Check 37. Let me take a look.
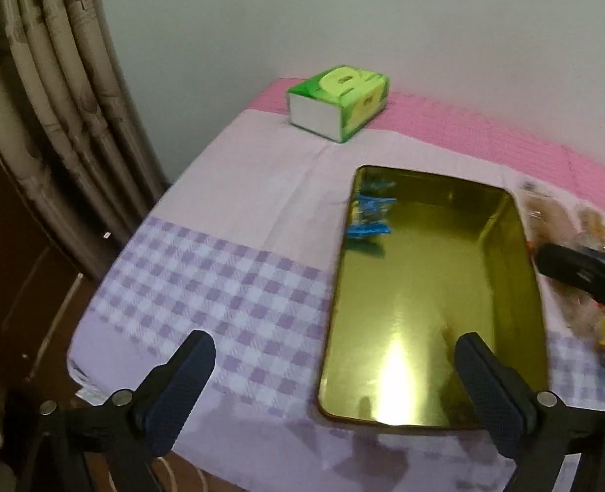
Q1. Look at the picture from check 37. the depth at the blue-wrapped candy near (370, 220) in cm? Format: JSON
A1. {"value_cm": 29.2}

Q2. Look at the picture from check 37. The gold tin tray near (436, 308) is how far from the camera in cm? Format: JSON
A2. {"value_cm": 25.0}

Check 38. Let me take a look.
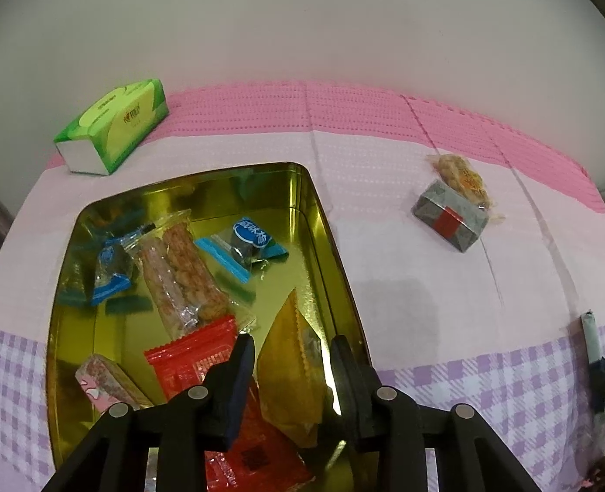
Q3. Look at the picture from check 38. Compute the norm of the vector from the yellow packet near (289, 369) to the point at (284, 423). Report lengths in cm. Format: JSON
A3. {"value_cm": 2.6}

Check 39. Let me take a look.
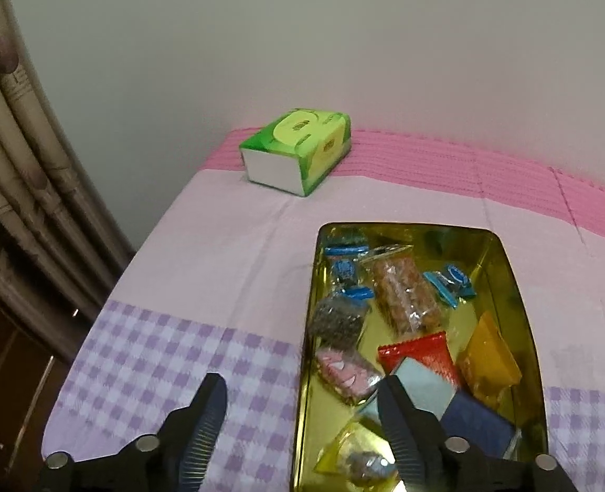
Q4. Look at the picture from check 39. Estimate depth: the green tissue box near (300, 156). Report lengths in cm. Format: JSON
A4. {"value_cm": 36.6}

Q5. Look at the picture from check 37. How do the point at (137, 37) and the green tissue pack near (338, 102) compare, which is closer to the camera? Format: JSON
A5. {"value": "green tissue pack near (338, 102)"}

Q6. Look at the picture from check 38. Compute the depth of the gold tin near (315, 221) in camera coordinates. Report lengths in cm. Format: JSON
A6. {"value_cm": 16.7}

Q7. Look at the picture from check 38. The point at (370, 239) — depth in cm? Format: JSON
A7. {"value_cm": 20.6}

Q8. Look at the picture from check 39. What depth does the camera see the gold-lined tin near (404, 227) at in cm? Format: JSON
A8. {"value_cm": 28.8}

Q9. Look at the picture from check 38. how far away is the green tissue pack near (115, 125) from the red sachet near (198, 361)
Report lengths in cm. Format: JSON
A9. {"value_cm": 26.7}

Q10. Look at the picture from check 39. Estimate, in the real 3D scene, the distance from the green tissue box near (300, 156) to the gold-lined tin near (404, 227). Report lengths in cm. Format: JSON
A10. {"value_cm": 15.1}

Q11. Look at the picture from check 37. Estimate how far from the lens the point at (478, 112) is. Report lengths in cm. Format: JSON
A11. {"value_cm": 43.7}

